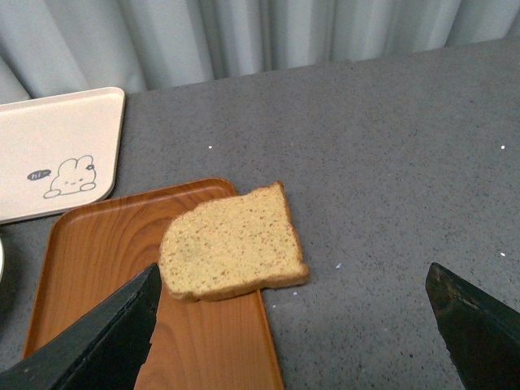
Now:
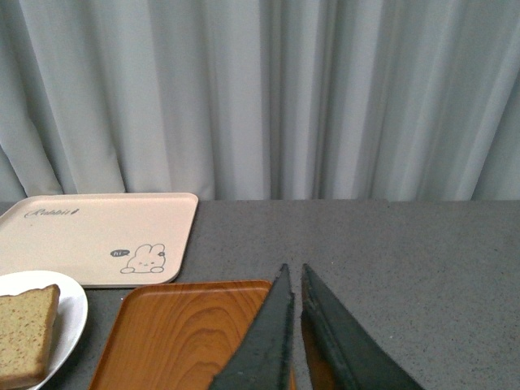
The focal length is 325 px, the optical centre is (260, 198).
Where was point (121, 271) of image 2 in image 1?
[45, 196]
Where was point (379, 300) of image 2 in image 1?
[347, 178]
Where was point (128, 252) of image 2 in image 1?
[49, 172]
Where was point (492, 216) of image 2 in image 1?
[468, 62]
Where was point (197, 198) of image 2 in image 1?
[123, 92]
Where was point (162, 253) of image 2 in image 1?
[91, 166]
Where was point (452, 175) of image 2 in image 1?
[425, 17]
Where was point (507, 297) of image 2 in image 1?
[482, 152]
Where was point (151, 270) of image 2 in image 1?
[81, 189]
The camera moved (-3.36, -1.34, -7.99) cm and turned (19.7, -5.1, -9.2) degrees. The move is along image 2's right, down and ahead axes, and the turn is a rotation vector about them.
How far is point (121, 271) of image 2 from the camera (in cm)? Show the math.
Same point in image 1: (45, 196)
Lens distortion: small
Without the rotation = (45, 196) rotated by (-19.7, 5.1, 9.2) degrees = (71, 276)
Parallax in x = 71 - 121 = -50 px
Pixels from centre = 71 - 260 = -189 px
Depth = (focal length * move right - pixels from centre * move ahead) / parallax = (325 * (-3.36) - (-189) * (-7.99)) / (-50) = (-1092 - 1510.11) / (-50) = -2602.11 / (-50) = 52.0 cm
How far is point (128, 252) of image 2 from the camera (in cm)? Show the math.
Same point in image 1: (49, 172)
Lens distortion: small
Without the rotation = (49, 172) rotated by (-19.7, 5.1, 9.2) degrees = (83, 253)
Parallax in x = 83 - 128 = -45 px
Pixels from centre = 83 - 260 = -177 px
Depth = (focal length * move right - pixels from centre * move ahead) / parallax = (325 * (-3.36) - (-177) * (-7.99)) / (-45) = (-1092 - 1414.23) / (-45) = -2506.23 / (-45) = 55.7 cm
